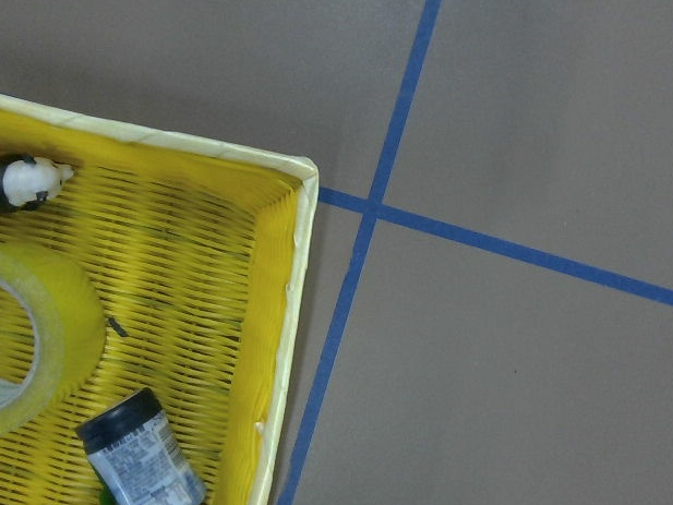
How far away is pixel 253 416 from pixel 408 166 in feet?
0.611

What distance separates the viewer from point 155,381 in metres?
0.334

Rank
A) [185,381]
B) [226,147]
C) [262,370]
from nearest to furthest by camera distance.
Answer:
1. [226,147]
2. [262,370]
3. [185,381]

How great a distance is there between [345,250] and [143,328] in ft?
0.475

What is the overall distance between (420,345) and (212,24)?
257mm

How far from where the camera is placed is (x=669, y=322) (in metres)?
0.341

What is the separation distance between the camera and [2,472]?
337 mm

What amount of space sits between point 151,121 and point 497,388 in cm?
29.7

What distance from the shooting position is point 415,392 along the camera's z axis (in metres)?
0.344

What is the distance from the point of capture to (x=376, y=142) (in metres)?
0.338

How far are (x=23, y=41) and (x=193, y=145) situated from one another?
178 mm

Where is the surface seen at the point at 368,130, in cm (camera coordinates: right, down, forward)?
(2.1, -8.2, 33.8)

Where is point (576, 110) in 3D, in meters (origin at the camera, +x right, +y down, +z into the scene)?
(0.161, -0.095, 0.336)

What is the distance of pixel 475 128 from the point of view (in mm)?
337

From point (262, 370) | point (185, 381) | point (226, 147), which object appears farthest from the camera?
point (185, 381)

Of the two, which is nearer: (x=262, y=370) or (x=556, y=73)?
(x=262, y=370)

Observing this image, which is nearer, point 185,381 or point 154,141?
point 154,141

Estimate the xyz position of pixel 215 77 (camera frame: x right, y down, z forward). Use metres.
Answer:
(-0.081, -0.117, 0.337)

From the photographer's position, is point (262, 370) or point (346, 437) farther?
point (346, 437)

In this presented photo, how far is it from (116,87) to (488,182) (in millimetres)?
258

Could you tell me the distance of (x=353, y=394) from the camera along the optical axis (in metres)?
0.344

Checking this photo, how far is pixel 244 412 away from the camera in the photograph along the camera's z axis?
304mm

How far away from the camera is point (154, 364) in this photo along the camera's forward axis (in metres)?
0.334
